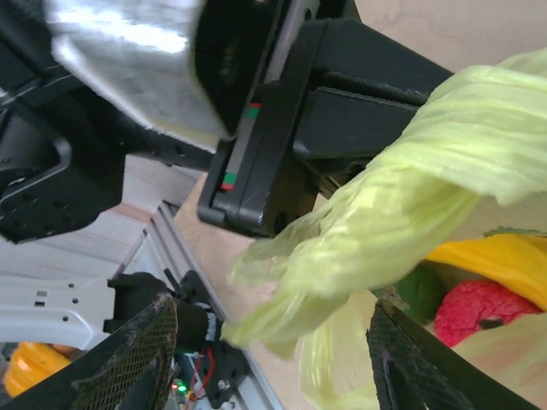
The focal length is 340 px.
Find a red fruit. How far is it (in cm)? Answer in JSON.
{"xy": [475, 307], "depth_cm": 22.2}
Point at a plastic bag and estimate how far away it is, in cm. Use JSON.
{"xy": [462, 175], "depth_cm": 6.1}
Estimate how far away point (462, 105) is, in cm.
6.7
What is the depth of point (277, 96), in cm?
10.6
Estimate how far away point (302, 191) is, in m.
0.117
